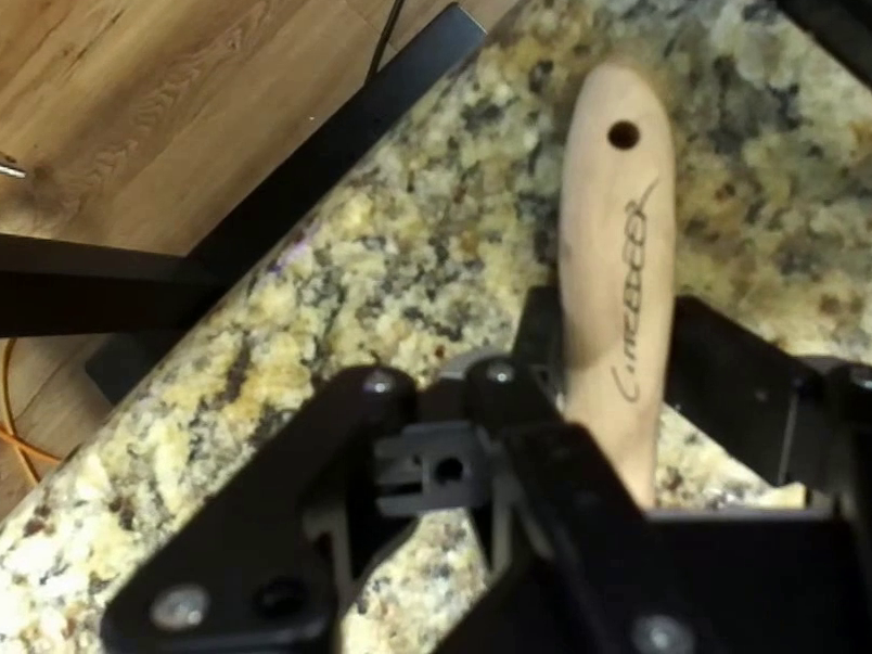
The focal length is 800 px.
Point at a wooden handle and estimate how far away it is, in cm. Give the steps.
Location: (619, 151)
Opposite edges: (560, 284), (673, 286)
Apparent size = √((673 - 560)² + (286 - 284)²) = 113 px
True size ≈ 2.2 cm
Distance from the camera = focal length · true size / apparent size = 800 · 2.2 / 113 = 15.6 cm
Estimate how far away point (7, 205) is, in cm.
108.8
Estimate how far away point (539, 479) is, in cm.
9.4
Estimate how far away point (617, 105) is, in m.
0.16
